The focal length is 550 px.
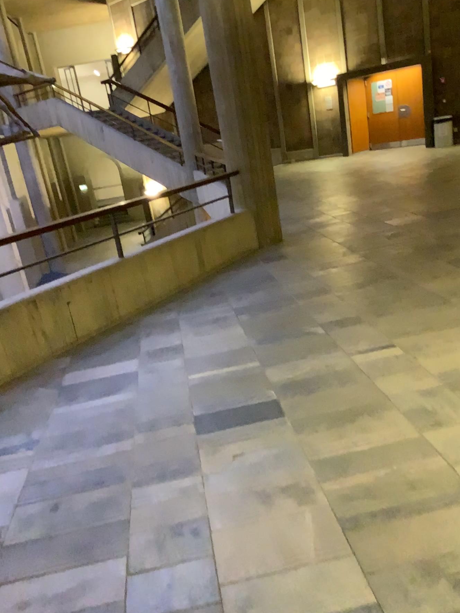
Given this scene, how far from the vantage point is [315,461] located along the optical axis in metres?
2.31

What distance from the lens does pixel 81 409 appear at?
3.13 m

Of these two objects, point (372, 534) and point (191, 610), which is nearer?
point (191, 610)

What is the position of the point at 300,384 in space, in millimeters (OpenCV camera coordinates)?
(381, 422, 3003)

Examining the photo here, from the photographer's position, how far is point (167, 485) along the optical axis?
2.32 m

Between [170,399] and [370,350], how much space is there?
120 centimetres

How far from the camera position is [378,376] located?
293 cm

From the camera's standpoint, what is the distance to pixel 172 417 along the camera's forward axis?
289cm

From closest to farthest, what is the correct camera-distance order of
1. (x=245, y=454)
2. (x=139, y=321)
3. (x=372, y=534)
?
(x=372, y=534) → (x=245, y=454) → (x=139, y=321)

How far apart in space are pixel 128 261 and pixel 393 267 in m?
2.26

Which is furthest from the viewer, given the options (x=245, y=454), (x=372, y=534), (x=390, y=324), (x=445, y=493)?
(x=390, y=324)

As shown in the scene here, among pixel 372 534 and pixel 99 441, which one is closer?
pixel 372 534

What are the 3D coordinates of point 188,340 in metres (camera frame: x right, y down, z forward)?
(-0.29, 0.24, 3.91)

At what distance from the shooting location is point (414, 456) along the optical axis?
223cm

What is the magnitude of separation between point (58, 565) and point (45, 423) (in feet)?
3.93

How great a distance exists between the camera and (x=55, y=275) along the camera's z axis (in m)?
4.22

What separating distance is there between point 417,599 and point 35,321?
10.3ft

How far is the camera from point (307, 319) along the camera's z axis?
12.7ft

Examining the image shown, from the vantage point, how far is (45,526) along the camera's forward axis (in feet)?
7.16

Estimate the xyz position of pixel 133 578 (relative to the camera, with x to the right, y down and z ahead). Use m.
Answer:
(-0.32, 0.91, 1.84)

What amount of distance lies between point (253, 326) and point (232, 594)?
2.34m

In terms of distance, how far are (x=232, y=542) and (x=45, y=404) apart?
1.76 metres

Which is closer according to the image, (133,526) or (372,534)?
(372,534)
